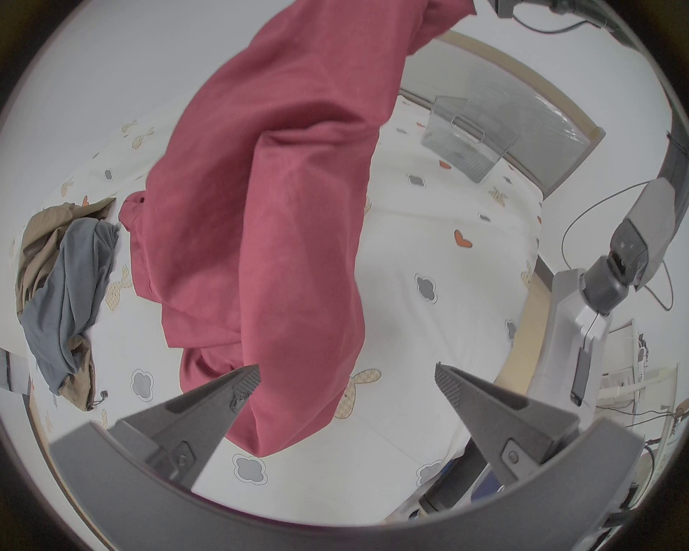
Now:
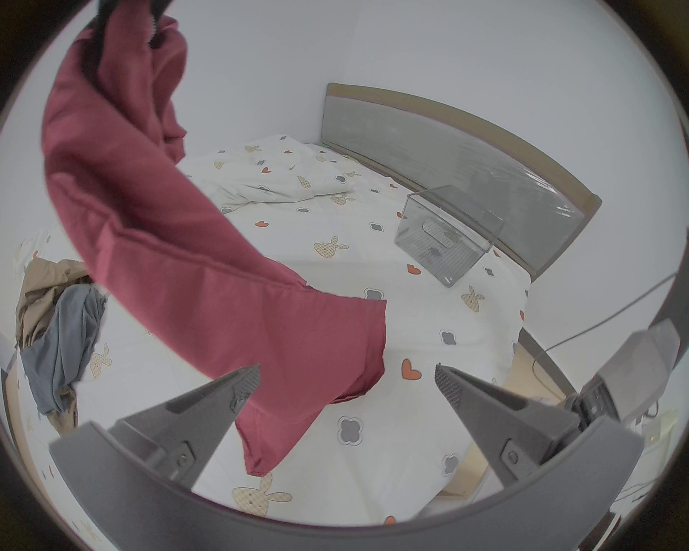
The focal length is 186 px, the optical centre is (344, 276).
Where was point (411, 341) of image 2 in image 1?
[457, 217]
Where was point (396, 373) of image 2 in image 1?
[451, 241]
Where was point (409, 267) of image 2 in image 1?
[441, 162]
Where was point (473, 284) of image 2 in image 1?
[496, 185]
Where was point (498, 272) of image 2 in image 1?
[515, 182]
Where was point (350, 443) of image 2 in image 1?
[429, 301]
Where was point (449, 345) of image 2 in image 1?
[487, 225]
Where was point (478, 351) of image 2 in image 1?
[511, 235]
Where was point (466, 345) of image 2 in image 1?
[501, 228]
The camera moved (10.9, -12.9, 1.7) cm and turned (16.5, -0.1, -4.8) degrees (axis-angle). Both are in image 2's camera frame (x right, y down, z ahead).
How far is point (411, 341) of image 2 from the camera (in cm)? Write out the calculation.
In image 1: (457, 217)
Lens distortion: too large to triangulate
Estimated depth ~ 34.1 cm
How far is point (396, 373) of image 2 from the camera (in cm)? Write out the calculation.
In image 1: (451, 241)
Lens distortion: too large to triangulate
Estimated depth ~ 29.7 cm
